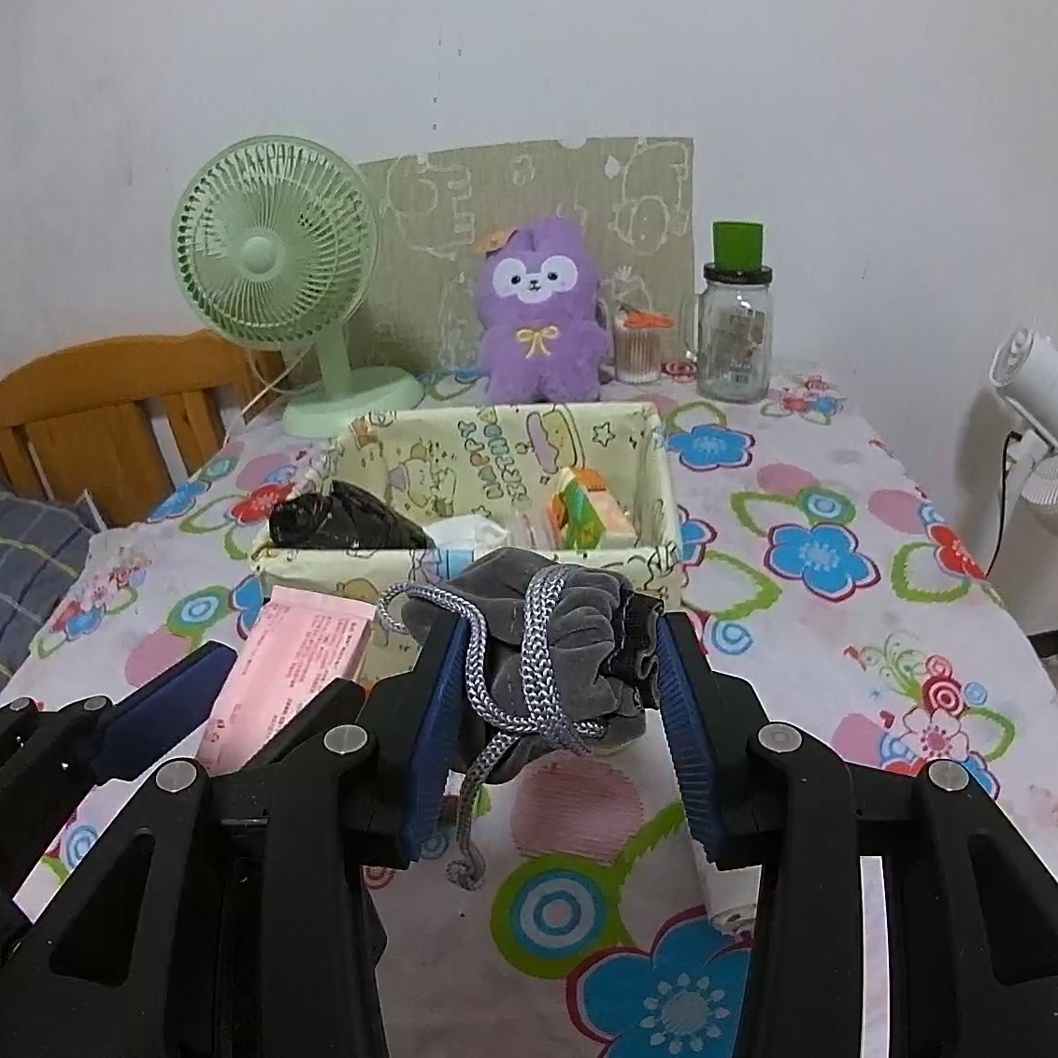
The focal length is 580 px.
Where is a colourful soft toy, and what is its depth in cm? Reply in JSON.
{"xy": [547, 342], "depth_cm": 57.6}
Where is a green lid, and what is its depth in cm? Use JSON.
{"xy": [734, 241], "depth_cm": 51.2}
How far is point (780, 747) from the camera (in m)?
0.073
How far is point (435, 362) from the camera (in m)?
0.733
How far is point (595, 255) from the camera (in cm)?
65.6
